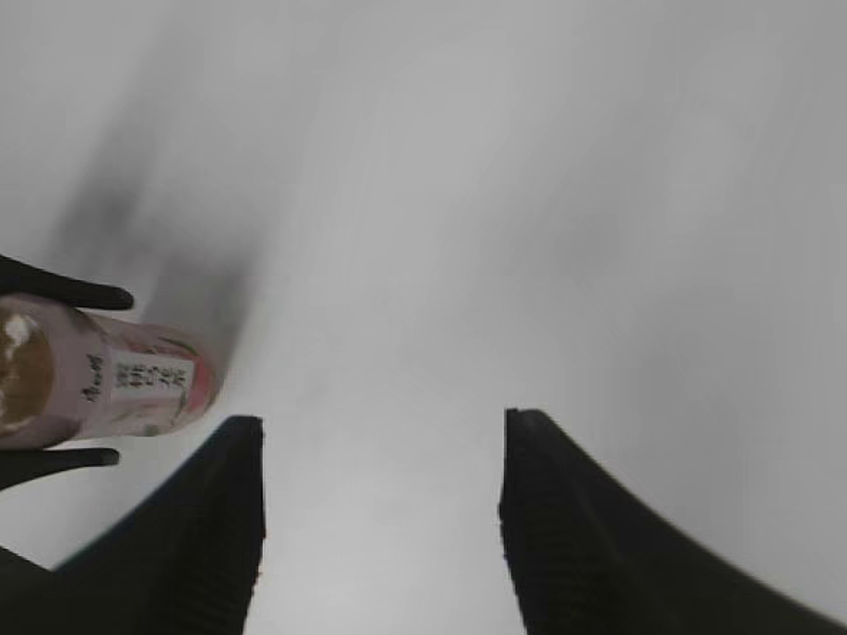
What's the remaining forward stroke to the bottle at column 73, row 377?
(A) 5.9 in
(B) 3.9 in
A
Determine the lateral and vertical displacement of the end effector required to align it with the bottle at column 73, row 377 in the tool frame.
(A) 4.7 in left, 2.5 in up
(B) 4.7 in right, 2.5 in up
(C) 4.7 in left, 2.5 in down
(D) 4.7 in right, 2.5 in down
C
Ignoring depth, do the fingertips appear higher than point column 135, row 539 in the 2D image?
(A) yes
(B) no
A
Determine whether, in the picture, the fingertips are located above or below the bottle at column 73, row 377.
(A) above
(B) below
B
